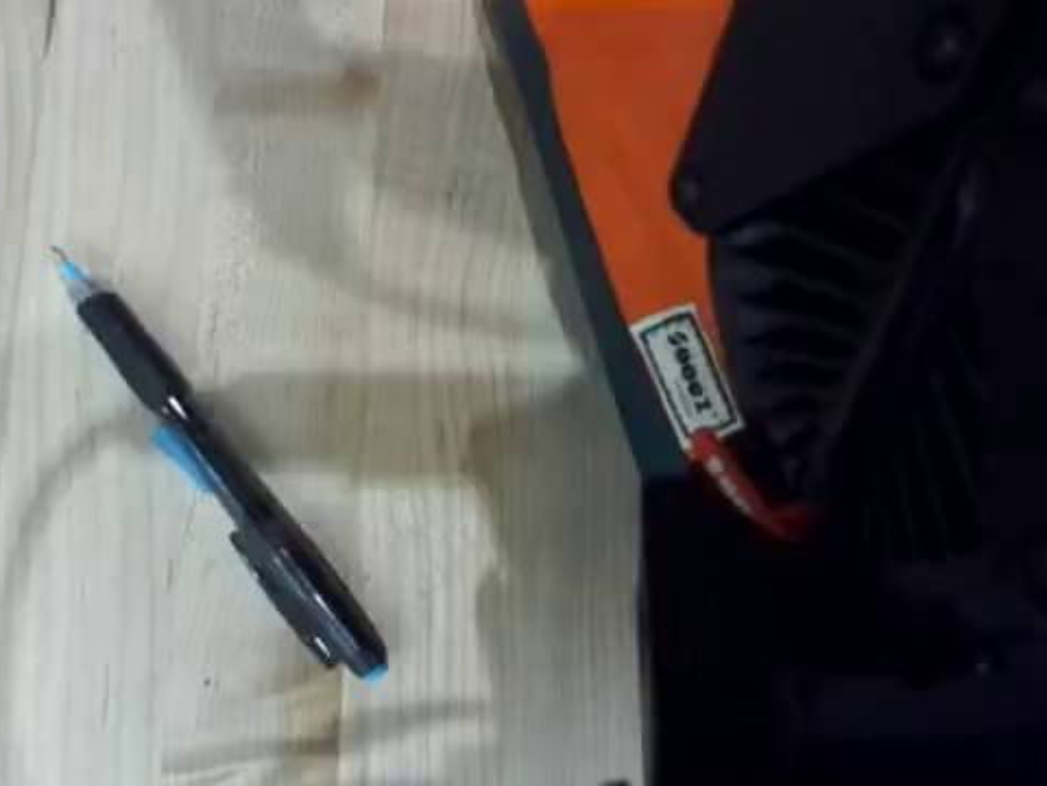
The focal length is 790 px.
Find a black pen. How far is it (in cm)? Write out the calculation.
Location: (219, 463)
Edge pixels: (52, 250), (373, 678)
Apparent span = √((373 − 52)² + (678 − 250)²) = 535 px
Actual span ≈ 15.0 cm
Distance = focal length × actual span ÷ apparent span = 790 × 15.0 ÷ 535 = 22.1 cm
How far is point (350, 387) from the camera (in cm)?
23.7
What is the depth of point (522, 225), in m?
0.253
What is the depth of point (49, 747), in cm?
21.0
